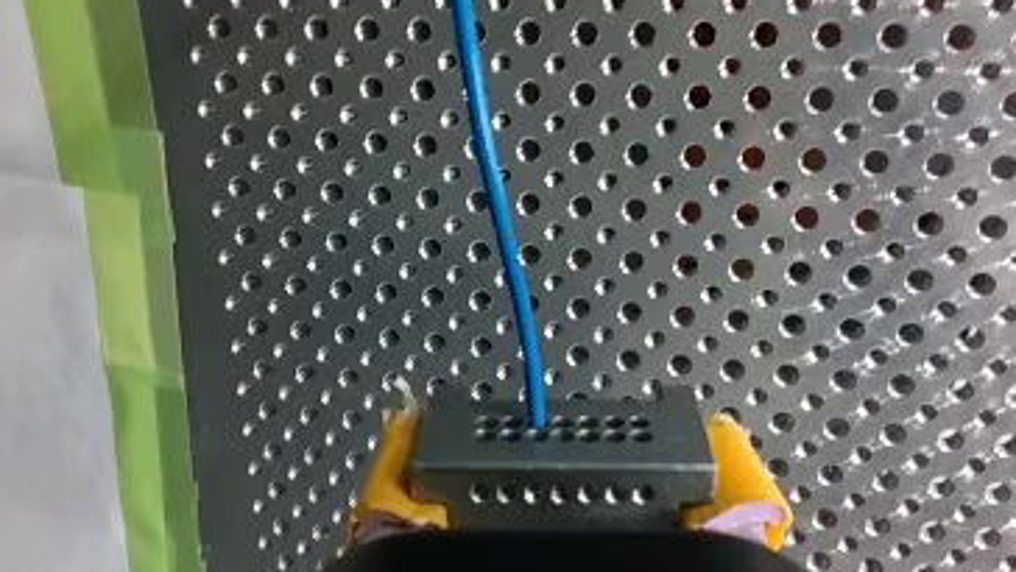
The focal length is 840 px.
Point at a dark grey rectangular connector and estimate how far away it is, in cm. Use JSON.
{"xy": [607, 470], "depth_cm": 11.1}
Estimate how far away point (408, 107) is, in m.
0.31
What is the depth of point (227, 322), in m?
0.36
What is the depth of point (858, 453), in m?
0.32
